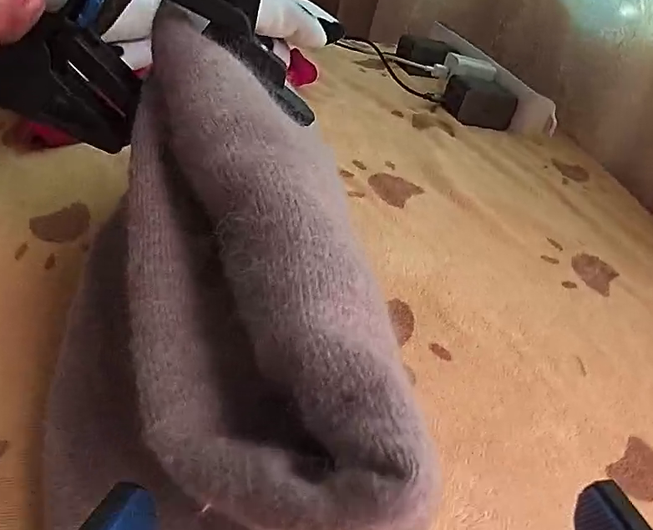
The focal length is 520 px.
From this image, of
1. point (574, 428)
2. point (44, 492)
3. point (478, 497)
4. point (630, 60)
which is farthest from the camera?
point (630, 60)

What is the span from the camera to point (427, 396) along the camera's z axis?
22.6 centimetres

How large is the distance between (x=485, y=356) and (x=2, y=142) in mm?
381

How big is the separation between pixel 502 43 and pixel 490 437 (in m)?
0.573

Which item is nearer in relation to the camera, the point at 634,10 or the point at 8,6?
the point at 8,6

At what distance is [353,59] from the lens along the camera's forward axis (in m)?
0.579

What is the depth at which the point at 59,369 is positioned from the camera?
0.602 ft

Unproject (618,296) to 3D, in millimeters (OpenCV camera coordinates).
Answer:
(203, 17, 318)

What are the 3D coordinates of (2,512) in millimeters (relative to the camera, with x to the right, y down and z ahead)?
(-125, 87, 149)

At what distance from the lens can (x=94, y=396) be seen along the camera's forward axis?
173mm

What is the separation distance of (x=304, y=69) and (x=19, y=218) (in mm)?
288

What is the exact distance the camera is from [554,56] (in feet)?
1.691

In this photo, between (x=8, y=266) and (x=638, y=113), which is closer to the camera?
(x=8, y=266)

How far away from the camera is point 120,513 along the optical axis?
3.50 inches

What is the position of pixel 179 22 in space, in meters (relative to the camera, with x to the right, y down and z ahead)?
(-0.060, -0.100, 0.187)

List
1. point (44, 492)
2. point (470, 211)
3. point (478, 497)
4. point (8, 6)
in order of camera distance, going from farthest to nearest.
point (470, 211)
point (478, 497)
point (44, 492)
point (8, 6)

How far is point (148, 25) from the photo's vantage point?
333 mm

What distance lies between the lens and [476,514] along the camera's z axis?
181mm

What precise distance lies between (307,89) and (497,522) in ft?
1.356

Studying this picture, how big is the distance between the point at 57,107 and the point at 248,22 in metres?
0.087

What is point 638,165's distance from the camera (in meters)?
0.447

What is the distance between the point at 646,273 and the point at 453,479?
0.872 ft
